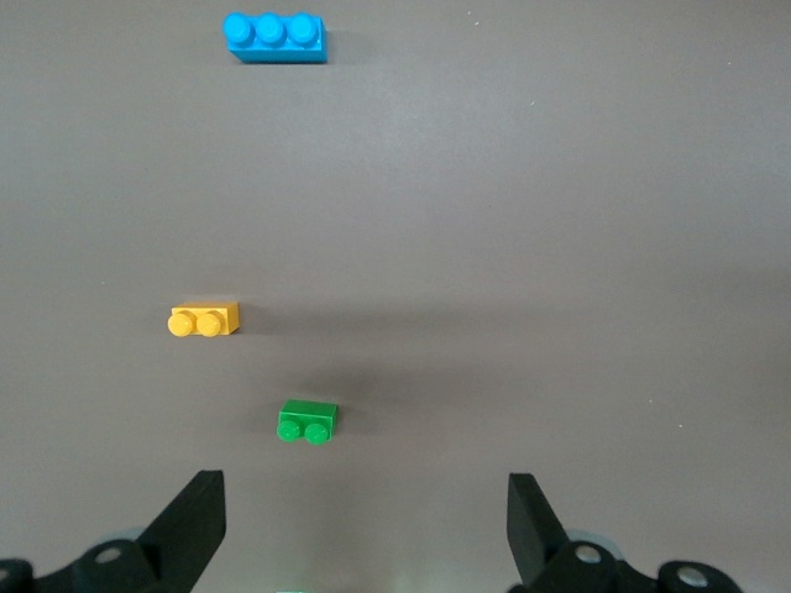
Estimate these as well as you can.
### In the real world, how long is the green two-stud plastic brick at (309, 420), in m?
about 0.066m

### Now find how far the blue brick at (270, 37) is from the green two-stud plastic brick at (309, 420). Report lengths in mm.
about 406mm

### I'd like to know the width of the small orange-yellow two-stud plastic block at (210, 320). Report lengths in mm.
about 37mm

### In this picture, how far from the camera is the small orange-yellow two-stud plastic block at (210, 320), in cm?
about 52.1cm

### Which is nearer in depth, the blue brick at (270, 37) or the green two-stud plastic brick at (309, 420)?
the blue brick

